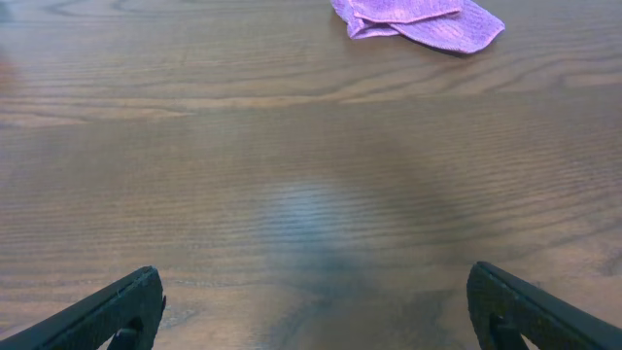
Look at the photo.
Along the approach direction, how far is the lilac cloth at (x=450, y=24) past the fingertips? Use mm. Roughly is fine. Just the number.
326

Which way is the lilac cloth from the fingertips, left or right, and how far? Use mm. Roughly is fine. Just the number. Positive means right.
160

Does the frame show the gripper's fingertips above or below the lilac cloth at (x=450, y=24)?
below

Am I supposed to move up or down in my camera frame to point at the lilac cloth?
up

